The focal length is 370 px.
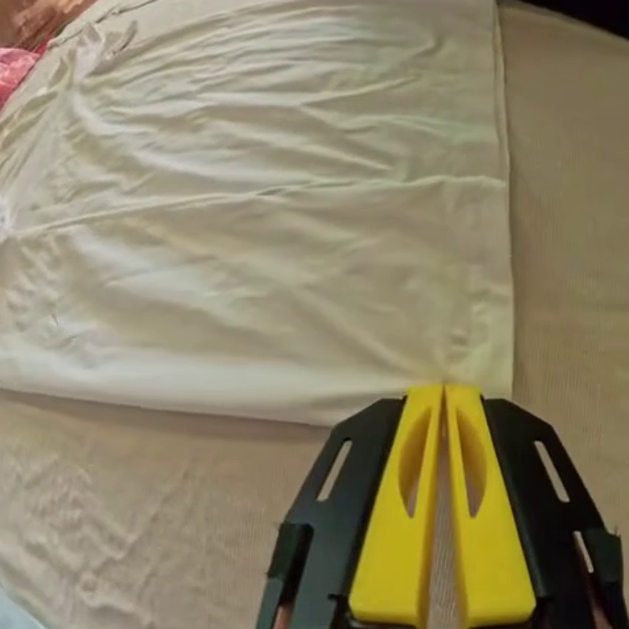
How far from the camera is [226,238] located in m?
0.247

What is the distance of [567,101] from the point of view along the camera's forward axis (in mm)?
211

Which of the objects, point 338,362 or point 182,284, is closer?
point 338,362

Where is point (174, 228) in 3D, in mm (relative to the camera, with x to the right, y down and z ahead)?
(-102, -63, 267)

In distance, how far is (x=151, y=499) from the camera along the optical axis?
0.712 ft

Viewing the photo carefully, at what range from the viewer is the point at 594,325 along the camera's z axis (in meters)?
0.161

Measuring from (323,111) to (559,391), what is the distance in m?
0.247

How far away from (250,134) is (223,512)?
0.256 meters

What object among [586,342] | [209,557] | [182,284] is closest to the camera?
[586,342]

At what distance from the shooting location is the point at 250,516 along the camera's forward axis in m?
0.192

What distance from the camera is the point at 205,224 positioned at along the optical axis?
257 millimetres

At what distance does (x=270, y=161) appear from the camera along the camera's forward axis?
0.845 ft

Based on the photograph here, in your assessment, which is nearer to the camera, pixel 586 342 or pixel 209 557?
pixel 586 342

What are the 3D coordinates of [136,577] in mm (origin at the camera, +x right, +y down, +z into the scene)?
(-141, 167, 209)

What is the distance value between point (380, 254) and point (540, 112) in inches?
6.33

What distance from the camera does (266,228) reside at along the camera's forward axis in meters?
0.239

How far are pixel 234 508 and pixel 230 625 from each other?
80 millimetres

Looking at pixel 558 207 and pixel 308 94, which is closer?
pixel 558 207

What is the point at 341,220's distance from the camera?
0.224m

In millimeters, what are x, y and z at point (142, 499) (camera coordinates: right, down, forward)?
(-122, 111, 219)

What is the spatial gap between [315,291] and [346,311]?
23 mm

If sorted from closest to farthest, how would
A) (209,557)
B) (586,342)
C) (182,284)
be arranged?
(586,342)
(209,557)
(182,284)

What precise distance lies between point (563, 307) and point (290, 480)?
180mm
